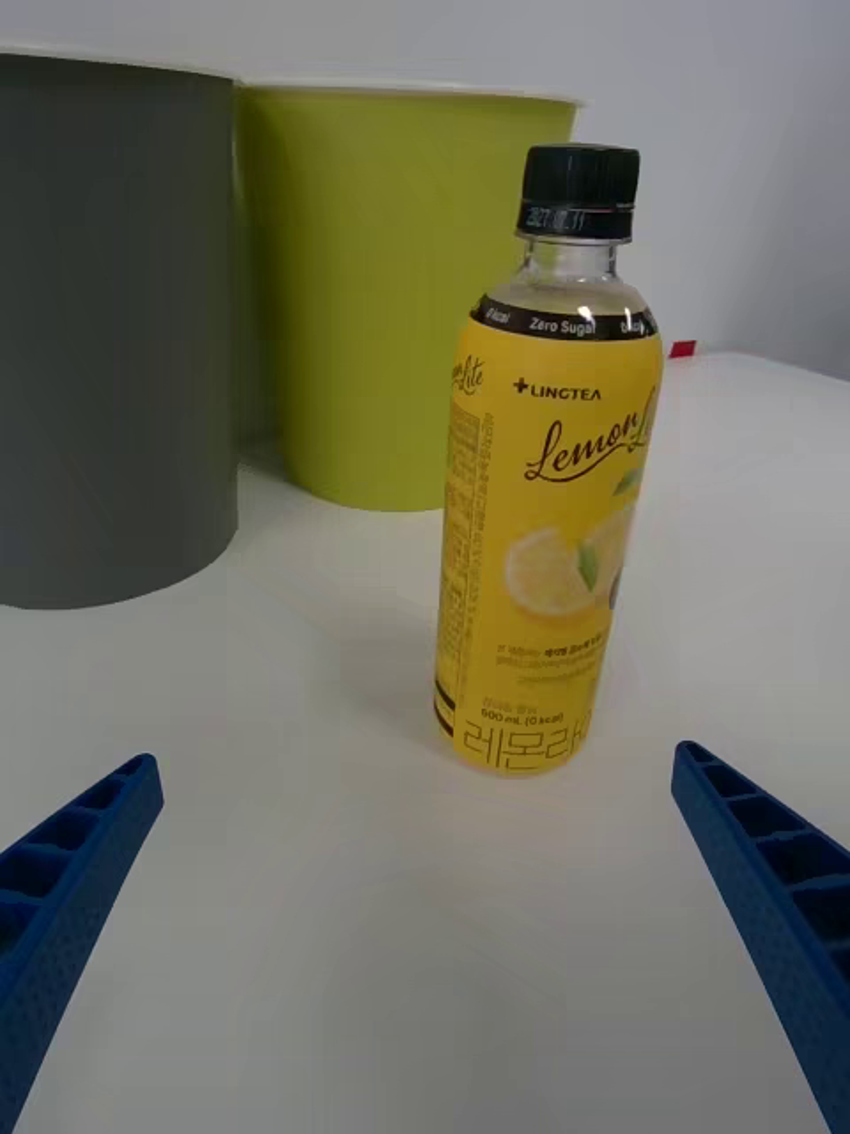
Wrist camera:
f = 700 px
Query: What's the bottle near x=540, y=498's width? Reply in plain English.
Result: The true width of the bottle near x=540, y=498 is 6.0 cm.
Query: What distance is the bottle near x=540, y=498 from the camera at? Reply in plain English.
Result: The range from the camera to the bottle near x=540, y=498 is 20.2 cm.
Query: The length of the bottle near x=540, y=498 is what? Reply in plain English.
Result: Lengthwise, the bottle near x=540, y=498 comes in at around 20.3 cm.
